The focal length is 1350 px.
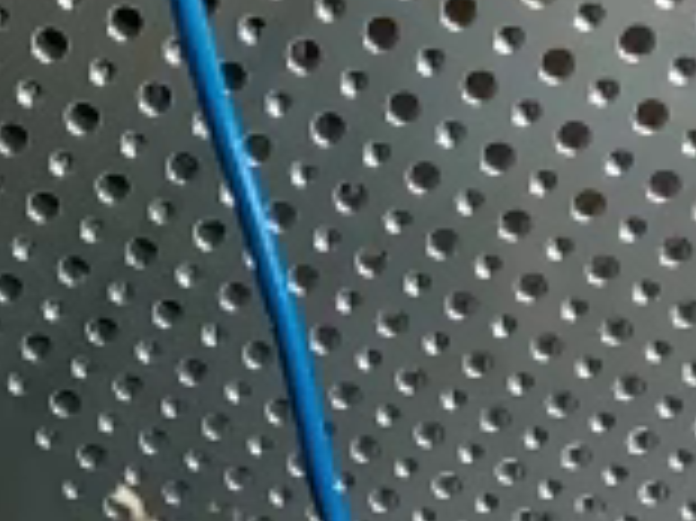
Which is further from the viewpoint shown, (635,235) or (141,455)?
(141,455)

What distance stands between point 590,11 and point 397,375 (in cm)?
11.5

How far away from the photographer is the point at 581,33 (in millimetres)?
341

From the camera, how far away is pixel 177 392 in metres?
0.393

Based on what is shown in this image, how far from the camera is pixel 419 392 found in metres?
0.391

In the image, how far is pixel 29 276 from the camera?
0.377 meters

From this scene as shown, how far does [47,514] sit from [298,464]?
8.0 cm

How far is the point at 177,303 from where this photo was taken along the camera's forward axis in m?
0.385

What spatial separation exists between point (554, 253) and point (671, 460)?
8.1 centimetres

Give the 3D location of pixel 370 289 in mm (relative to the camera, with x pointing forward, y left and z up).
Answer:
(376, -6, -8)

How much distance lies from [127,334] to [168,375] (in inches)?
0.67

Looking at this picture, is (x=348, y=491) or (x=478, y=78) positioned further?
(x=348, y=491)

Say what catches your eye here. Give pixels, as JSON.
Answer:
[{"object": "thin blue cable", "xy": [258, 217]}]

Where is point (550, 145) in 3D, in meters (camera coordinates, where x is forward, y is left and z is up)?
(0.355, -0.053, 0.030)

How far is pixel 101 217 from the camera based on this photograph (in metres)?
0.368

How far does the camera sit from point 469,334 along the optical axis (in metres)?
0.382

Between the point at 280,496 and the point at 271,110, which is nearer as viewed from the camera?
the point at 271,110

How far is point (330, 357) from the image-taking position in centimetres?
38.6
